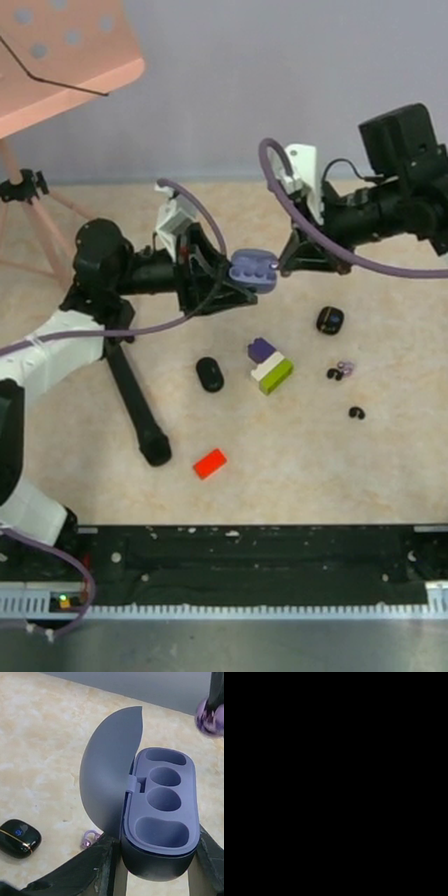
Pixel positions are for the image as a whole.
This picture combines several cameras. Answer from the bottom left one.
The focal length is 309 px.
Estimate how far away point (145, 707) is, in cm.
70.7
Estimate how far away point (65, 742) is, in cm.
55.1
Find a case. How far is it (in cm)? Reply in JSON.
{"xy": [160, 798], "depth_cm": 12.0}
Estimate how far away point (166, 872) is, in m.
0.10
